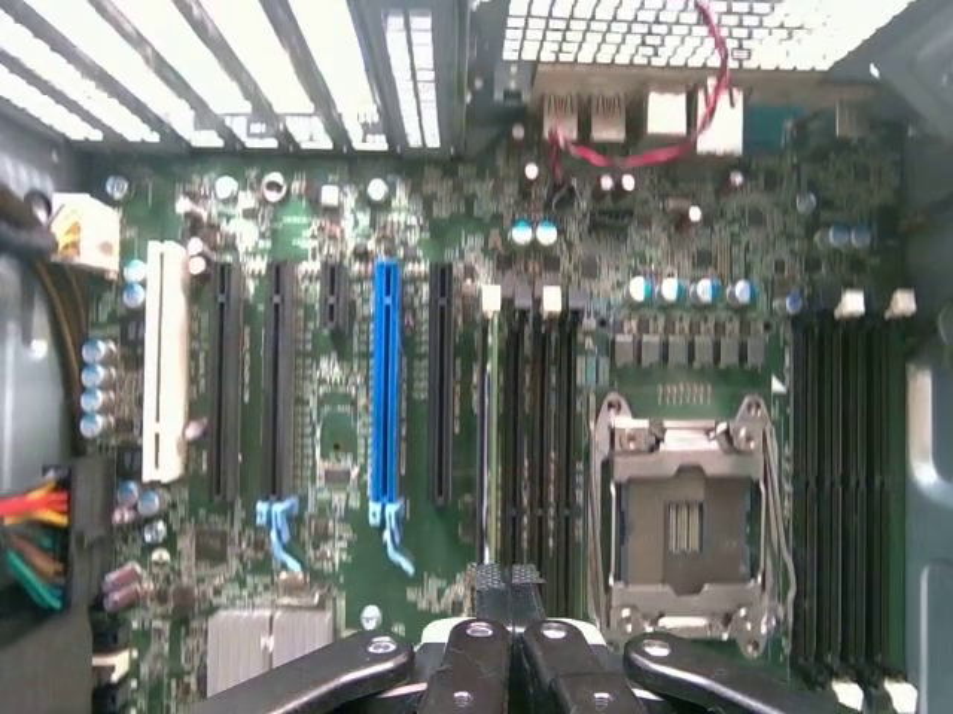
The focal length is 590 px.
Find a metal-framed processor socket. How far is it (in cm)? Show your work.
Position in the image: (685, 521)
Edge pixels: (610, 528), (768, 520)
Size in pixels = √((768 - 610)² + (528 - 520)²) = 158 px
True size ≈ 6.1 cm
Depth = focal length · true size / size in pixels = 590 · 6.1 / 158 = 22.8 cm
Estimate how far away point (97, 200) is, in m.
0.225
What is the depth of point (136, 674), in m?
0.221
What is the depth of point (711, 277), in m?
0.233
